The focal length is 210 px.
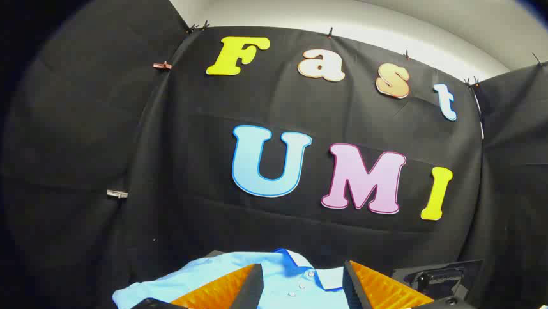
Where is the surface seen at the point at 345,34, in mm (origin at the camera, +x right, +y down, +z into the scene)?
(409, -909, 1050)

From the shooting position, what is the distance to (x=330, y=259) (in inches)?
30.70

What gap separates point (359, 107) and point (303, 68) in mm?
369

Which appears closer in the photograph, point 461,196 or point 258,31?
point 461,196

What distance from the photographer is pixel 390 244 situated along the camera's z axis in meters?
0.759

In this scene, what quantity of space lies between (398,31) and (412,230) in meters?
1.569

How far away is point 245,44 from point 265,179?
0.897 metres

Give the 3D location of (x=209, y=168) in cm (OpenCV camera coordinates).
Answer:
(-29.6, 6.8, 91.0)

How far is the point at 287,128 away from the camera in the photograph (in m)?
0.919

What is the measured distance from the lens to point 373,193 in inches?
32.60

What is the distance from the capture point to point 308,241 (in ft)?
2.655

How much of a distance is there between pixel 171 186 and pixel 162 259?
0.485 metres

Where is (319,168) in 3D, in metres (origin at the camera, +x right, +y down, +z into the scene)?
(0.199, 0.069, 0.872)

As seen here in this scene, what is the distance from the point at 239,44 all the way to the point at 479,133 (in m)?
1.675

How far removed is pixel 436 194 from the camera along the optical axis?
794mm

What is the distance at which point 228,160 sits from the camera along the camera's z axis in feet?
2.982

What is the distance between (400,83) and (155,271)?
6.133 ft

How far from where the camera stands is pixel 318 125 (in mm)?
913

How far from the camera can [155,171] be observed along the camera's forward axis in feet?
2.984
